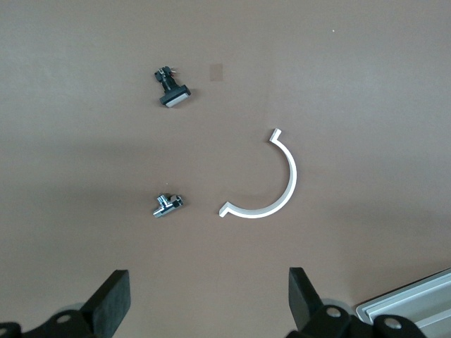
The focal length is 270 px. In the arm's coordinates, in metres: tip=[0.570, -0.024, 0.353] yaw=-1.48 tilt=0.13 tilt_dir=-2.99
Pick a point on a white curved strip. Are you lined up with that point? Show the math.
White curved strip: pixel (227, 208)
Spot straight below the gripper: (220, 163)
Offset right in the image ≈ 0.013 m
Offset up in the image ≈ -0.082 m
Image right, in the arm's axes = (cos(yaw), sin(yaw)) = (cos(-1.48), sin(-1.48)) = (0.091, -0.996)
Image up, in the arm's axes = (-sin(yaw), cos(yaw)) = (0.996, 0.091)
Move = offset right × image right + offset up × image up = 0.013 × (0.091, -0.996) + (-0.082) × (0.996, 0.091) = (-0.080, -0.020) m
Target = tip + move = (0.570, -0.024) + (-0.080, -0.020) = (0.490, -0.044) m
Distance to move = √((-0.080)² + (-0.020)²) = 0.082 m
Lined up (within 0.02 m)? 0.082 ≥ 0.02, so no
